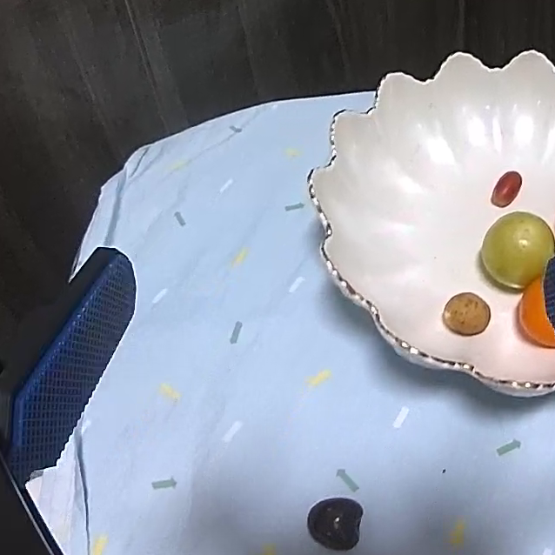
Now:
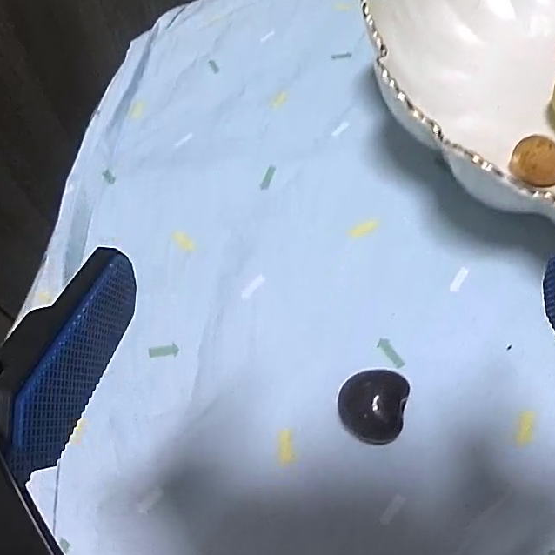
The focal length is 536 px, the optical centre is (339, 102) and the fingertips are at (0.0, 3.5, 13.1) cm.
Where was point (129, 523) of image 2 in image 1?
out of view
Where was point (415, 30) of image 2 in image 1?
[358, 188]
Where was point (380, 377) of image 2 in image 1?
[339, 504]
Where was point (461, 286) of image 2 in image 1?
[402, 423]
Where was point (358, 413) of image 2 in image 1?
[323, 531]
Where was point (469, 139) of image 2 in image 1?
[405, 299]
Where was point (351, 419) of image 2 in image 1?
[317, 535]
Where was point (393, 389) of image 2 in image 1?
[350, 513]
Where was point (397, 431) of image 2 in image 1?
[355, 542]
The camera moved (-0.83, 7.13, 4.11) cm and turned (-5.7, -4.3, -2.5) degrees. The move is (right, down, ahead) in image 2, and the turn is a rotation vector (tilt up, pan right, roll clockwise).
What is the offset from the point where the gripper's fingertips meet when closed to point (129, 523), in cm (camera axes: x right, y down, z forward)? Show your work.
Same point in image 1: out of view, so can't triangulate
Depth by eye ≈ 15.5 cm
Right of the camera ≈ -8.5 cm
Down from the camera ≈ 17.1 cm
Offset = (right, down, depth) - fingertips = (-8.5, 17.1, 15.5) - (0.0, 3.5, 13.1) = (-8.5, 13.6, 2.4) cm
Between the fingers? no
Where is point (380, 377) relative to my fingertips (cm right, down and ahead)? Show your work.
Same point in image 1: (339, 504)
Lens distortion: too large to triangulate
Depth by eye ≈ 18.7 cm
Right of the camera ≈ 1.6 cm
Down from the camera ≈ 10.6 cm
Offset = (right, down, depth) - fingertips = (1.6, 10.6, 18.7) - (0.0, 3.5, 13.1) = (1.6, 7.1, 5.6) cm
Between the fingers? no
